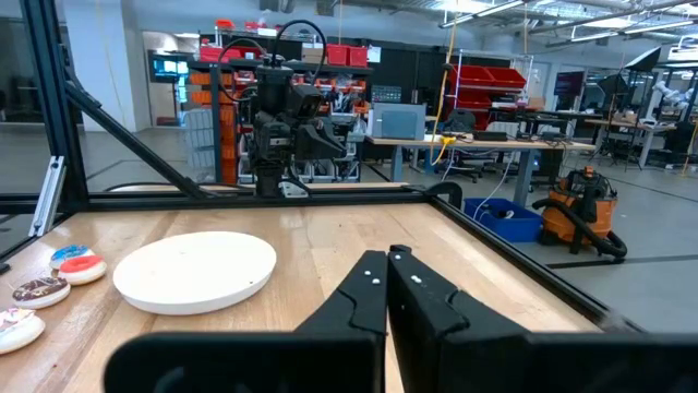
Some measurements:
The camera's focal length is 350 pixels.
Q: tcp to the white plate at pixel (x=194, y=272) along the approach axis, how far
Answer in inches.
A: approx. 11.9 inches
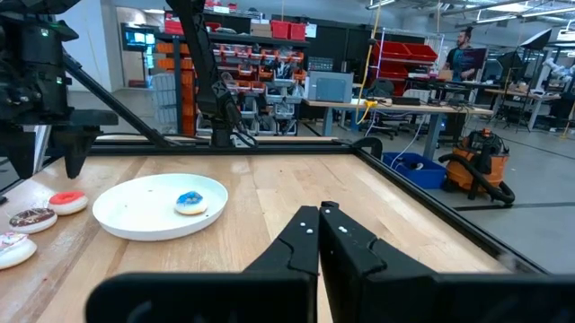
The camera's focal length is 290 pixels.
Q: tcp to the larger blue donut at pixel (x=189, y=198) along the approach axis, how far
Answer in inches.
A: approx. 12.1 inches
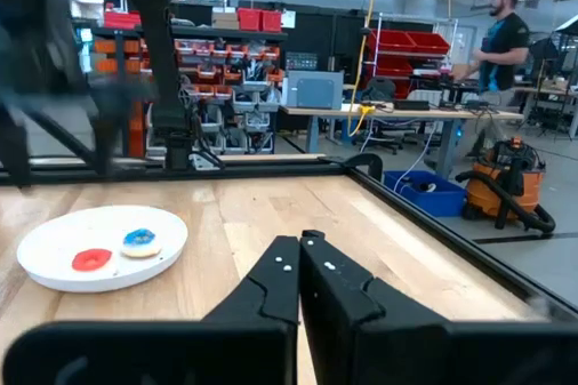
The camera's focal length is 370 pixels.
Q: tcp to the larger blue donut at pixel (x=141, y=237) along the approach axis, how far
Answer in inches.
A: approx. 12.1 inches
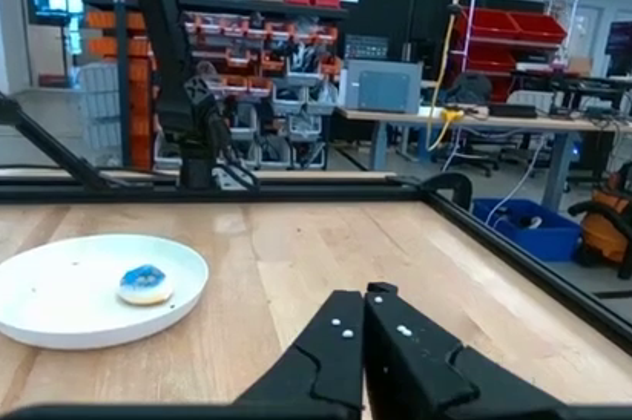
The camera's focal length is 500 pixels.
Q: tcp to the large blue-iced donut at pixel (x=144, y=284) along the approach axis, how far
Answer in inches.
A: approx. 11.7 inches
